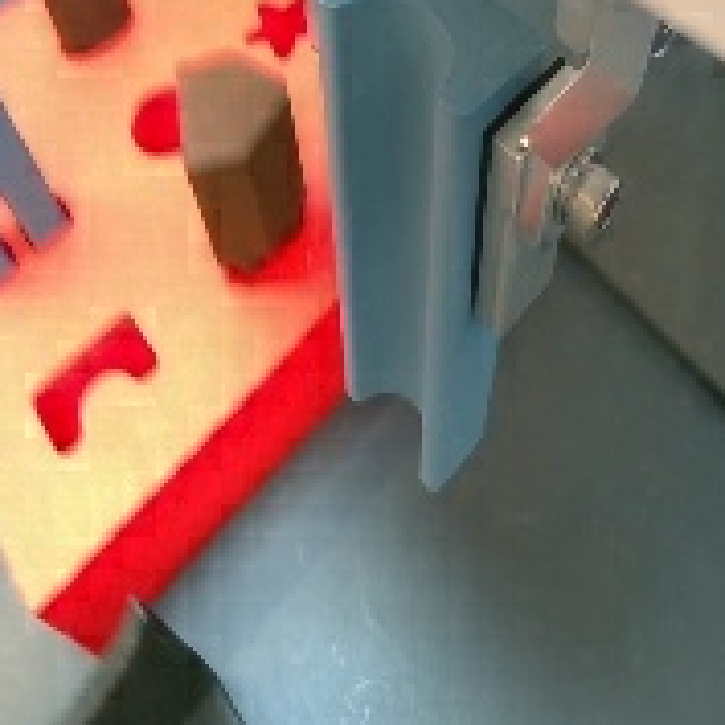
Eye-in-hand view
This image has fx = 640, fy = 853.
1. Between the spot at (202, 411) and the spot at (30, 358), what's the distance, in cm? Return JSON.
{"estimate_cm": 7.1}
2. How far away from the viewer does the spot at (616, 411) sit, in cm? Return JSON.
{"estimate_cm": 26.9}
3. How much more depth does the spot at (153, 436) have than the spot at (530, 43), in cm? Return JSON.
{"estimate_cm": 11.2}
